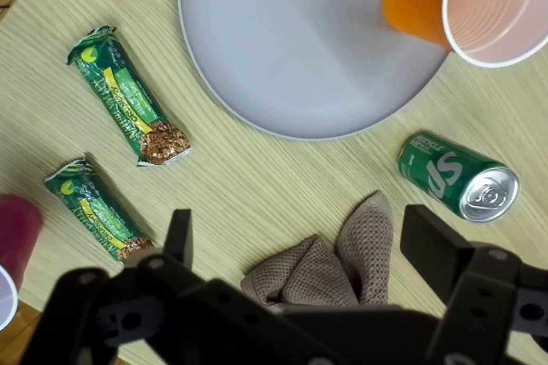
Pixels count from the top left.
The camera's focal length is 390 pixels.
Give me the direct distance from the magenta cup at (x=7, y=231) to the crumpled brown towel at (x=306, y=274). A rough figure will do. Roughly 298 millimeters.
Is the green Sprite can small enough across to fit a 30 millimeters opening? No
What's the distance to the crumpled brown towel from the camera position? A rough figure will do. I'd say 427 millimeters.
